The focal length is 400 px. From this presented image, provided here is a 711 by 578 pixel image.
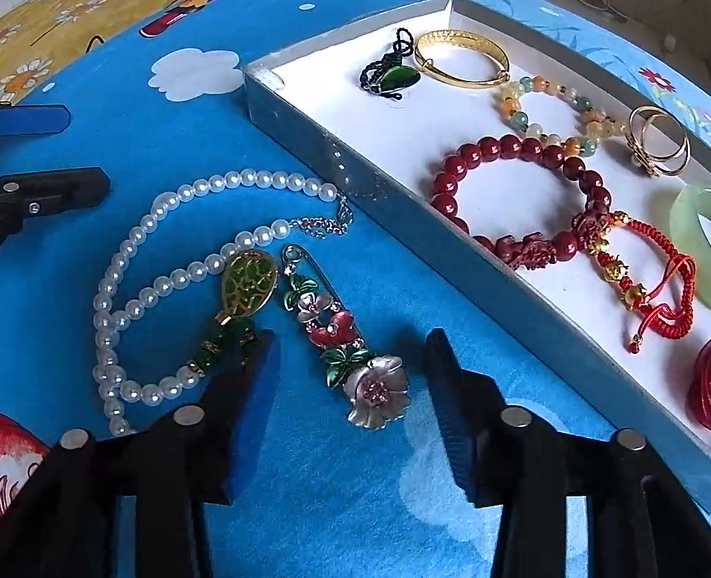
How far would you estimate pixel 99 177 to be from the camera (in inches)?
5.61

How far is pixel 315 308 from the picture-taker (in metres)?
0.135

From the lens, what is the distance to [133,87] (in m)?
0.208

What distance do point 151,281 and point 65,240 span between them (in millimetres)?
61

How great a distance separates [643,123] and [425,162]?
0.145m

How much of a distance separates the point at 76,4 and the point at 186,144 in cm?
123.7

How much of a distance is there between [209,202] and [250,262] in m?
0.041

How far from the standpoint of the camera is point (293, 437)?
0.384 ft

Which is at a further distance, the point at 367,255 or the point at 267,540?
the point at 367,255

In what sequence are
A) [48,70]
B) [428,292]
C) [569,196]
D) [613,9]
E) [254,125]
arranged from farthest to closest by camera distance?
[613,9] > [48,70] > [254,125] > [569,196] > [428,292]

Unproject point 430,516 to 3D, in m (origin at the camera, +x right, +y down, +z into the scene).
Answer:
(0.023, 0.070, 0.106)

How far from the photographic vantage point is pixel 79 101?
0.205 m

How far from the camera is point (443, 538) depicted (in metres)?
0.102

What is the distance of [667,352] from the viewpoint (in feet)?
0.411

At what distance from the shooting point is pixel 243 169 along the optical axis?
0.169m

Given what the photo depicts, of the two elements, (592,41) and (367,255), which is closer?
(367,255)

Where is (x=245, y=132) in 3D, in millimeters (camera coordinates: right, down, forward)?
(-56, -77, 181)
